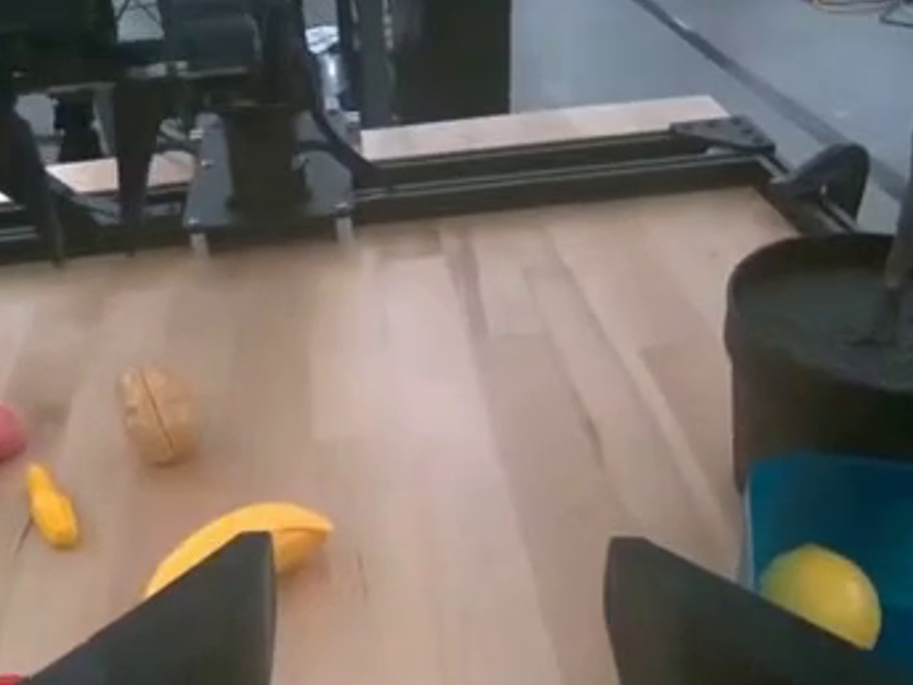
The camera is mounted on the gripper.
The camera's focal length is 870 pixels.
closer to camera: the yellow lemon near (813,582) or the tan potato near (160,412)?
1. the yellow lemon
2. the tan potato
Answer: 1.
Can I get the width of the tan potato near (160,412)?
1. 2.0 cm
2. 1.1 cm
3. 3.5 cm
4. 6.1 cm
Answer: 3.
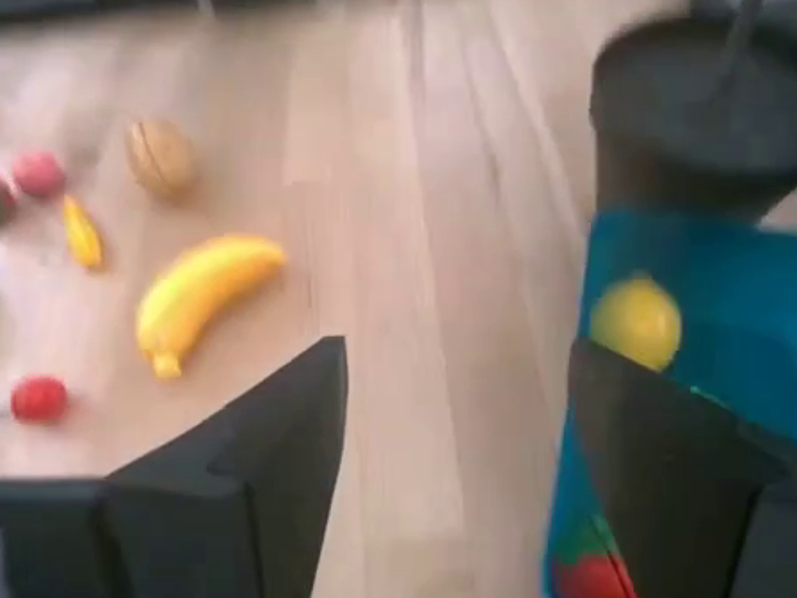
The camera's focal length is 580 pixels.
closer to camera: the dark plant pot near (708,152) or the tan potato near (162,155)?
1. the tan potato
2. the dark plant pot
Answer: 2.
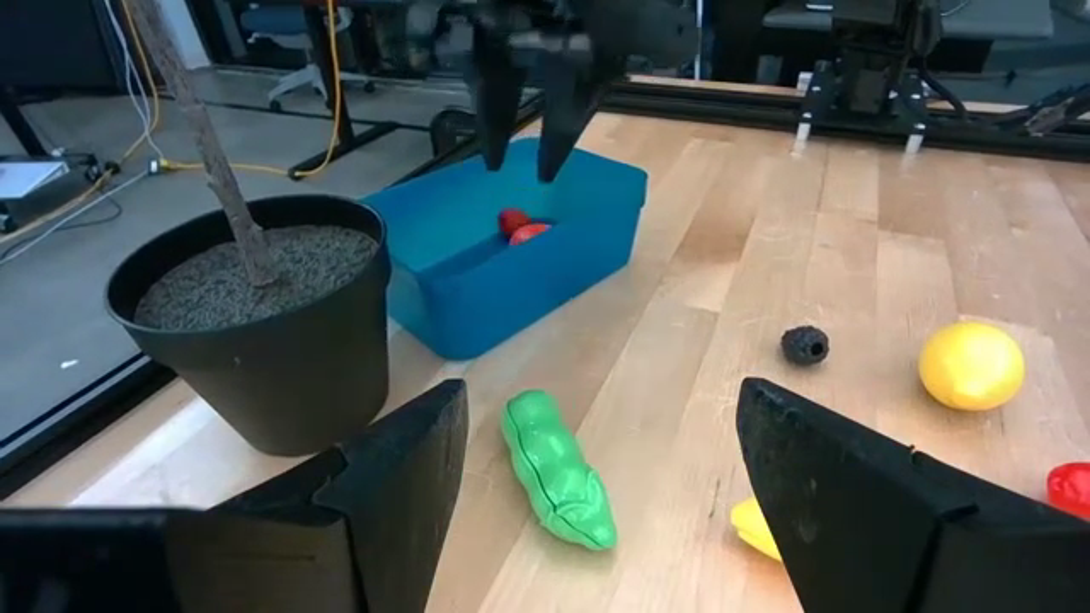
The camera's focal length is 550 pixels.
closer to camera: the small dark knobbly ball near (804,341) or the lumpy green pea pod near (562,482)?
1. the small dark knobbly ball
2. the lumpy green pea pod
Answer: 2.
